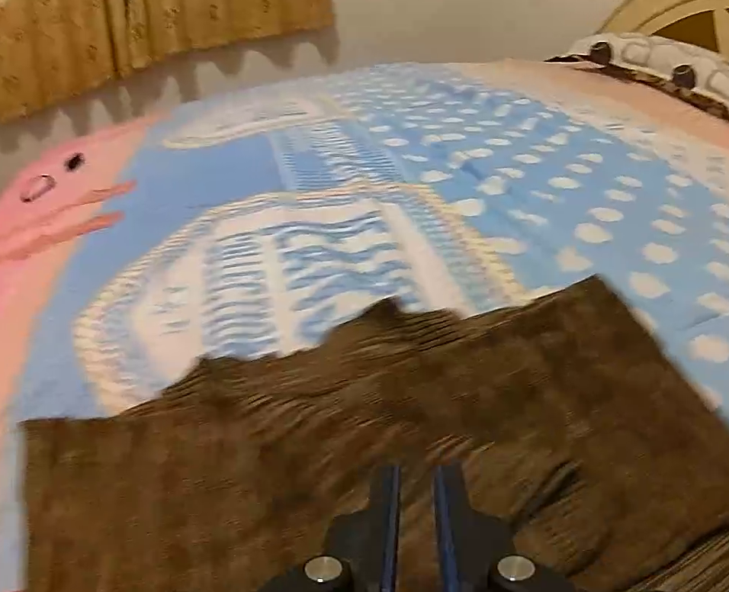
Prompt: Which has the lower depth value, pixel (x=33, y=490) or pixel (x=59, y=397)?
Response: Pixel (x=33, y=490).

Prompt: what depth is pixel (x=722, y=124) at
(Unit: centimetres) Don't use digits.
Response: Seventy-three centimetres.

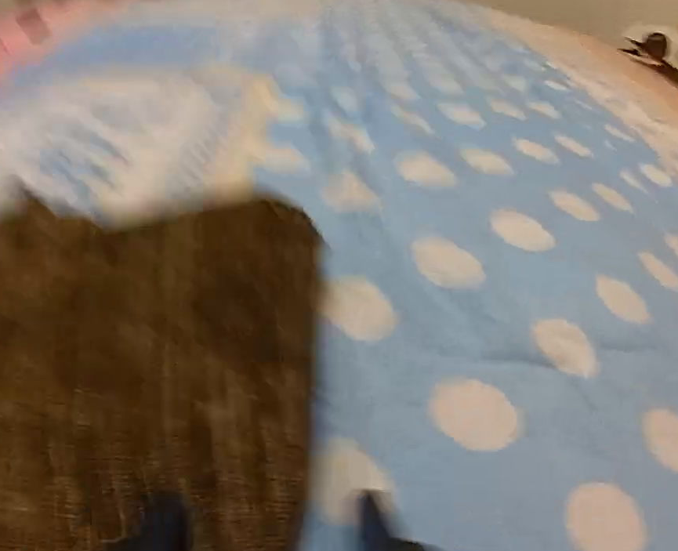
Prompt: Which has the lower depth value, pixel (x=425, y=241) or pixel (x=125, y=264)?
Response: Pixel (x=125, y=264).

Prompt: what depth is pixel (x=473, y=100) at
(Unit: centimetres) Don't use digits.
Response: Thirty-seven centimetres.

